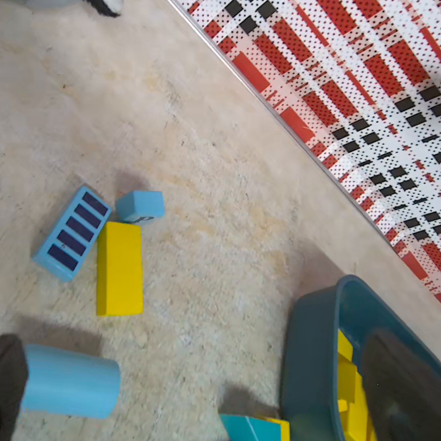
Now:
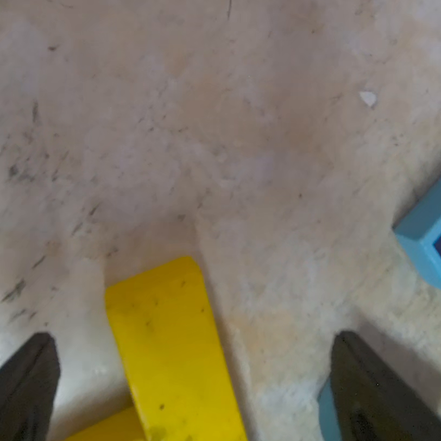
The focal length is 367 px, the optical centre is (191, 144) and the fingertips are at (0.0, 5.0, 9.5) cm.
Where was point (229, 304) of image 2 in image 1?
out of view
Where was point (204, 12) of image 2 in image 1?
out of view
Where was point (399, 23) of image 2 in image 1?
[4, 145]
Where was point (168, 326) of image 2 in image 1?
out of view
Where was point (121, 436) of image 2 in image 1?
out of view
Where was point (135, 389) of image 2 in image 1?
out of view
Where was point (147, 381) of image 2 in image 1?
out of view
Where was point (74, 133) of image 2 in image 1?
out of view
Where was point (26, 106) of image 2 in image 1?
out of view
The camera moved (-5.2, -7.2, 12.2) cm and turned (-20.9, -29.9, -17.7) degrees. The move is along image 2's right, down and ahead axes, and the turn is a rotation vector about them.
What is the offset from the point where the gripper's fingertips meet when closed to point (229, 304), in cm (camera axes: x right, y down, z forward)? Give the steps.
Same point in image 1: out of view, so can't triangulate
Depth ~ 13.0 cm
Right of the camera ~ 1.3 cm
Down from the camera ~ 5.3 cm
Offset = (right, down, depth) - fingertips = (1.3, 5.3, 13.0) - (0.0, 5.0, 9.5) = (1.3, 0.3, 3.5) cm
Between the fingers? no
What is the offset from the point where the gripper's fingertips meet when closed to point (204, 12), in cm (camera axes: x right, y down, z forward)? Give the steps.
Same point in image 1: out of view, so can't triangulate
Depth ~ 12.2 cm
Right of the camera ~ 0.4 cm
Down from the camera ~ -4.1 cm
Offset = (right, down, depth) - fingertips = (0.4, -4.1, 12.2) - (0.0, 5.0, 9.5) = (0.4, -9.1, 2.7) cm
Between the fingers? no
